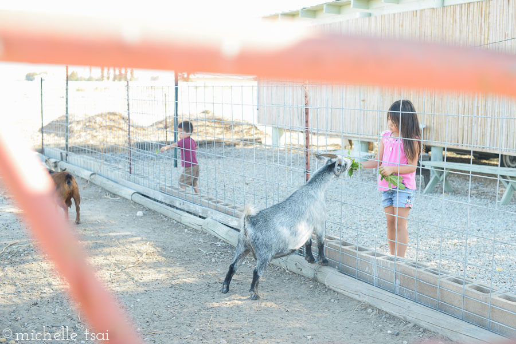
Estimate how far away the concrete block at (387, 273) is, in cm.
393.9
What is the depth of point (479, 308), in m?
3.27
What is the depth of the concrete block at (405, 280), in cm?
376.4
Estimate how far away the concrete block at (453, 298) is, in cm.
342.2
